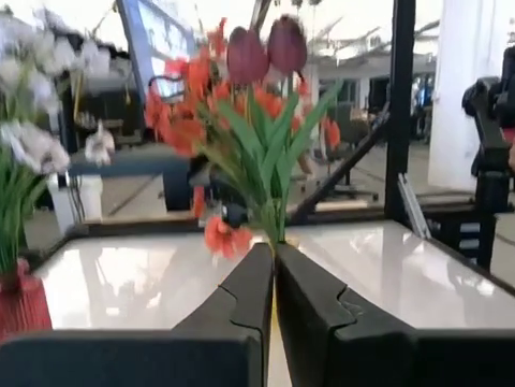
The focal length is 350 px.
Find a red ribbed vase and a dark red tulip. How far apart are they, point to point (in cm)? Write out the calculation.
Red ribbed vase: pixel (13, 311), depth ≈ 29.5 cm
Dark red tulip: pixel (246, 55), depth ≈ 28.2 cm
Difference across the image ≈ 29.2 cm
Depth difference = 29.5 - 28.2 = 1.3 cm
Straight-line distance = √(difference across the image² + depth difference²) = √(29.2² + 1.3²) = 29.2 cm
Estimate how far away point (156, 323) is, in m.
0.442
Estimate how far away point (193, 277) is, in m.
0.561
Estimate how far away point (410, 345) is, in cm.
3.5
